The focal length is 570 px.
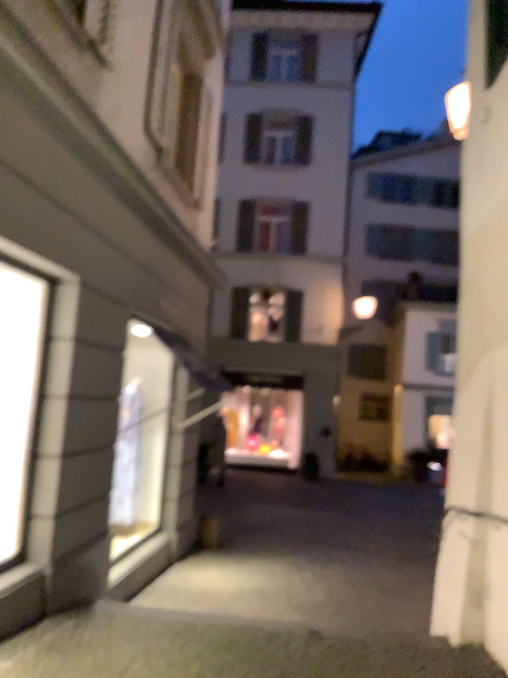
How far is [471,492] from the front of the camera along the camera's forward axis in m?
4.16

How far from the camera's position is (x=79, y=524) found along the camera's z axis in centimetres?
416

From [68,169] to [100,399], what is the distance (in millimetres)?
1710

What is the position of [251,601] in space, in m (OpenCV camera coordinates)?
(-0.01, 1.96, 4.19)

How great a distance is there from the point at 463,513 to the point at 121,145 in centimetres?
384

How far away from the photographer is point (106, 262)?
4391mm

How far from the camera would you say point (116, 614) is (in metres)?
3.78

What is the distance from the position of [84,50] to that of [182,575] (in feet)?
13.4

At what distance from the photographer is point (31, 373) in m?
4.06

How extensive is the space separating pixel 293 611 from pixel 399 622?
747 millimetres

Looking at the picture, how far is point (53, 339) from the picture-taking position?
13.3ft

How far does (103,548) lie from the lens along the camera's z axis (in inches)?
172

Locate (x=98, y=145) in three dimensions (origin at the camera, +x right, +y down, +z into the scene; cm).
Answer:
(-106, -127, 393)

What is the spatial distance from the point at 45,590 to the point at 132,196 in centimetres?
301

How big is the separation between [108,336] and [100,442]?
0.82 m

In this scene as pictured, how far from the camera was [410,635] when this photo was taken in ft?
12.6

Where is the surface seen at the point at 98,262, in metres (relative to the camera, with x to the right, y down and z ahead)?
(-1.15, -0.51, 4.25)

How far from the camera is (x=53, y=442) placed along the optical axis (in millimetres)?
3951
